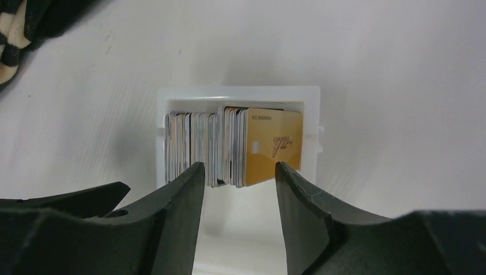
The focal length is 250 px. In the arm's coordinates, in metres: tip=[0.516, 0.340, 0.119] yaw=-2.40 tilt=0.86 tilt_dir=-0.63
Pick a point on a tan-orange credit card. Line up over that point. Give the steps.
Tan-orange credit card: pixel (274, 128)
Spot straight below the gripper: (245, 161)
Gap right in the picture ≈ 0.018 m
Gap up in the picture ≈ 0.023 m
Picture right, in the arm's axes = (cos(yaw), sin(yaw)) = (cos(-2.40), sin(-2.40)) = (-0.737, -0.675)
Picture up, in the arm's axes = (-sin(yaw), cos(yaw)) = (0.675, -0.737)
Move = gap right · picture right + gap up · picture up = 0.018 · (-0.737, -0.675) + 0.023 · (0.675, -0.737) = (0.002, -0.029) m
Goal = tip + move = (0.516, 0.340) + (0.002, -0.029) = (0.518, 0.311) m
Length of the move = √(0.002² + (-0.029)²) = 0.029 m
Lined up before the move (within 0.02 m)? 0.029 ≥ 0.02, so no
